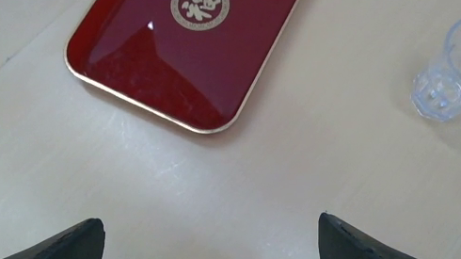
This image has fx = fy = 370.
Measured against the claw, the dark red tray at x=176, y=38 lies left.
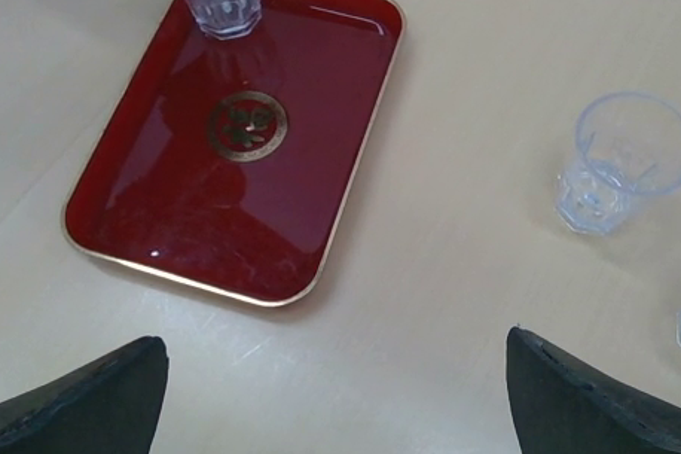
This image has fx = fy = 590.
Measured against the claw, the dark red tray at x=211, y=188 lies left.
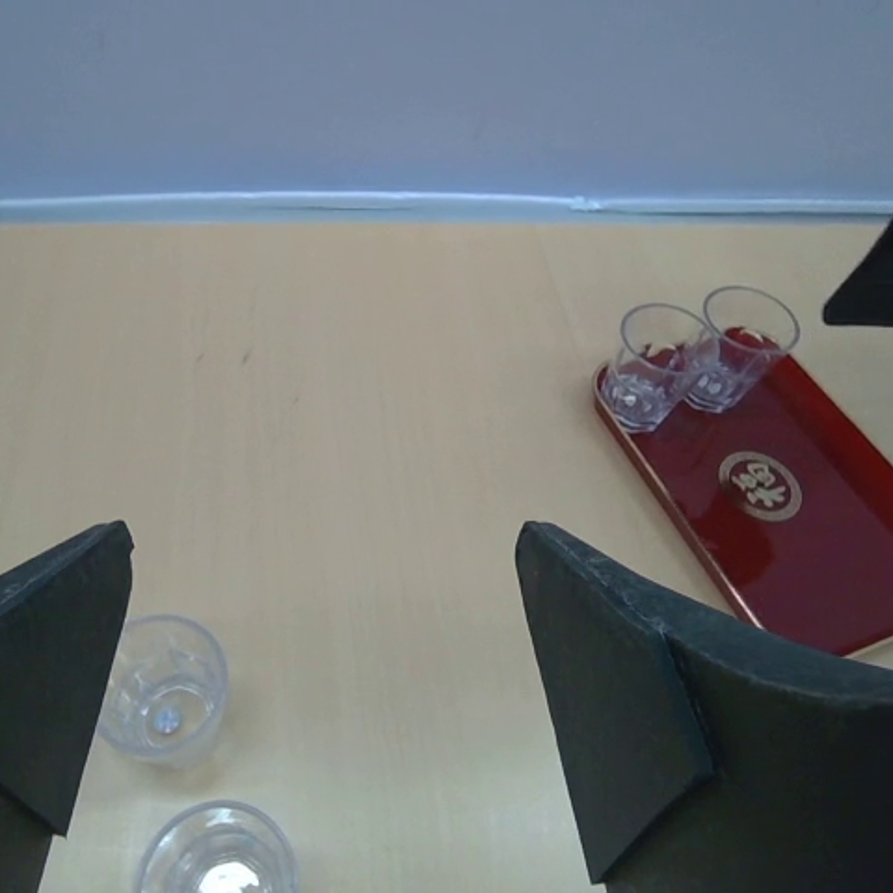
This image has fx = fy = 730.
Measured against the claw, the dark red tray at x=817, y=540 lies right.
